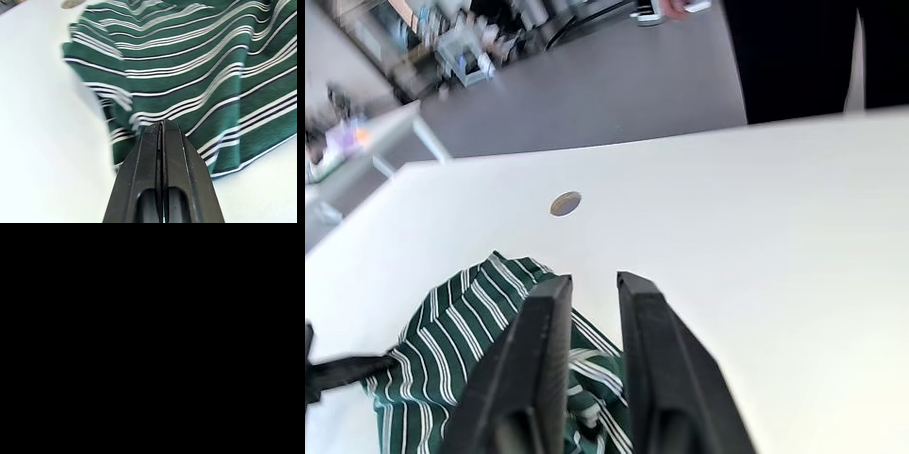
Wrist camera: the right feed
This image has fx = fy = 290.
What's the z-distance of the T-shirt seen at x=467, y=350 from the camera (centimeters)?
29.3 centimeters
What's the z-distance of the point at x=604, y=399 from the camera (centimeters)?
20.2 centimeters
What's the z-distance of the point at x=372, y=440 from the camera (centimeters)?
27.9 centimeters
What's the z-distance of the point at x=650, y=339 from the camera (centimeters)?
6.3 centimeters
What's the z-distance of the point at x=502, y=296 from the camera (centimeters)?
32.2 centimeters
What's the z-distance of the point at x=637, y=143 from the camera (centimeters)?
40.2 centimeters
